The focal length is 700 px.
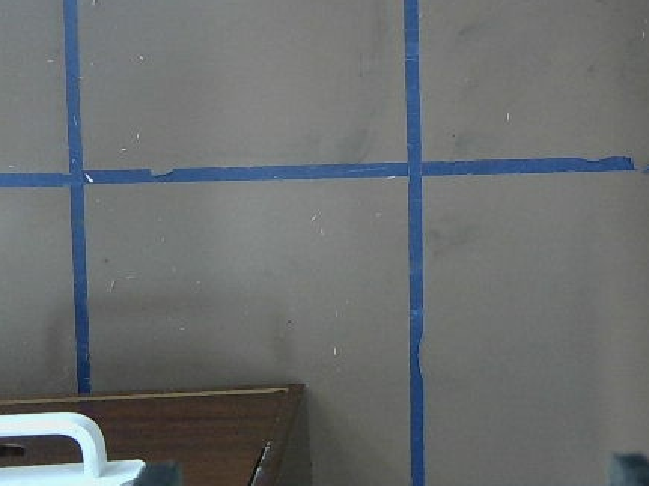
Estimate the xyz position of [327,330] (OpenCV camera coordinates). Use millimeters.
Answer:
(2, 63, 508)

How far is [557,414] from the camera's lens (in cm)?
50.4

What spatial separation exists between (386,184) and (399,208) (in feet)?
0.07

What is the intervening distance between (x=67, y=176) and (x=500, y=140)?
0.31 meters

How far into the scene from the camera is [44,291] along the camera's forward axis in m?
0.52

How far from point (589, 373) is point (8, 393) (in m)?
0.42

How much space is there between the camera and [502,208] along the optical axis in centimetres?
49.4

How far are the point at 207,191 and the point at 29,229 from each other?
0.13 metres

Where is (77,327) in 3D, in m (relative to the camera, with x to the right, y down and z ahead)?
(-0.181, 0.062, 0.518)

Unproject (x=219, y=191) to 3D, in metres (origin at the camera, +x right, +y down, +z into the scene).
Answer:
(-0.076, -0.037, 0.504)

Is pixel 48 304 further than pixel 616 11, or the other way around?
pixel 48 304

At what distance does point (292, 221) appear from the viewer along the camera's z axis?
1.650 ft

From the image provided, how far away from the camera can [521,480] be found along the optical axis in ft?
1.67

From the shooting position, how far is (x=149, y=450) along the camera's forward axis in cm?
41.5

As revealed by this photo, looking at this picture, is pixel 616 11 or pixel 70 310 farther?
pixel 70 310

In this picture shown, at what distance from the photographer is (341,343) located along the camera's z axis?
508 millimetres

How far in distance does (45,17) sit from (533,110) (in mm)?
354

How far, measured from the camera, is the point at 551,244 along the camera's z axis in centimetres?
49.4

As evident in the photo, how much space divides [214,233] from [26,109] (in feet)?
0.54

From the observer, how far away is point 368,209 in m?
0.50
